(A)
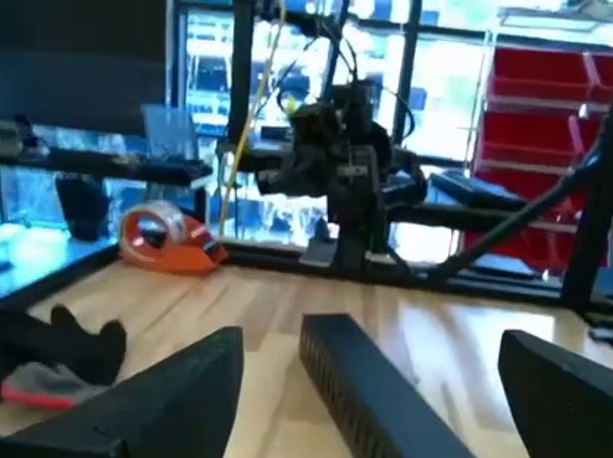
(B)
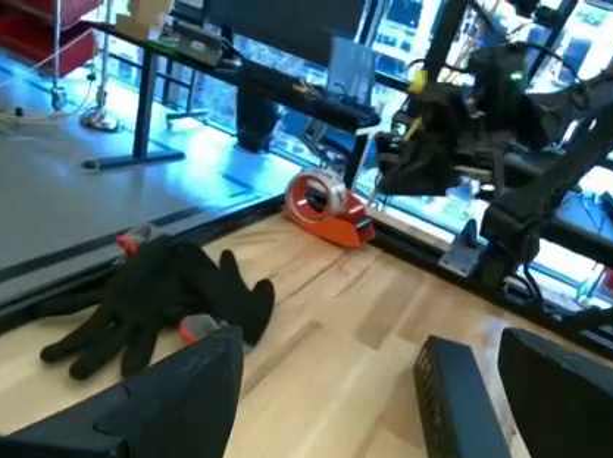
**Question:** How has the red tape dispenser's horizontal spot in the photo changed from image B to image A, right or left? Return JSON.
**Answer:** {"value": "left"}

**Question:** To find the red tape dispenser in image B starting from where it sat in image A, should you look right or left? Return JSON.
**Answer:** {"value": "right"}

